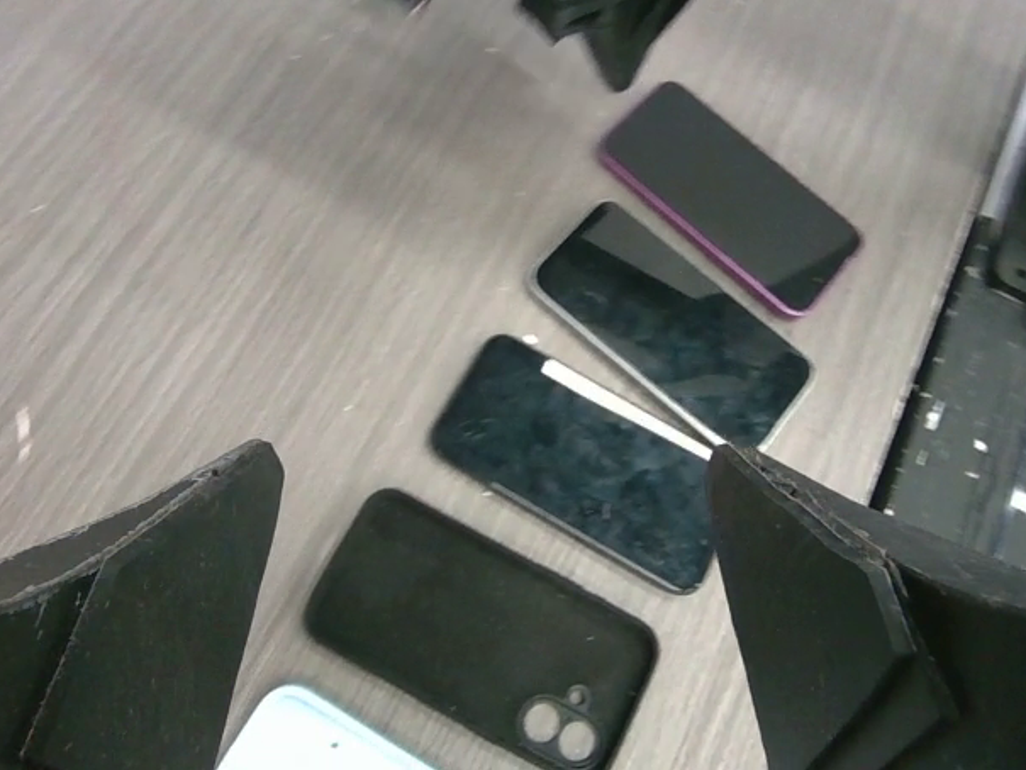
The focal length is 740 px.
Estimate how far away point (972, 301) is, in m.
0.412
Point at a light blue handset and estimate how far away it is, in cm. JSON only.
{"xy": [309, 736], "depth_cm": 31.1}
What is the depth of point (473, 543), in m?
0.341
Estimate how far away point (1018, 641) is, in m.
0.061
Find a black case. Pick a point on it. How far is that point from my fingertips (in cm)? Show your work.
Where the fingertips would meet: pixel (503, 459), depth: about 14.9 cm
Black case: pixel (479, 626), depth: about 33.2 cm
Forward = object depth - fingertip depth = 33.2 - 14.9 = 18.3 cm
Right of the fingertips: about -1.5 cm
Down from the fingertips: about 9.9 cm
Straight-line distance = sqrt(forward^2 + right^2 + down^2) = sqrt(18.3^2 + (-1.5)^2 + 9.9^2) = 20.9 cm
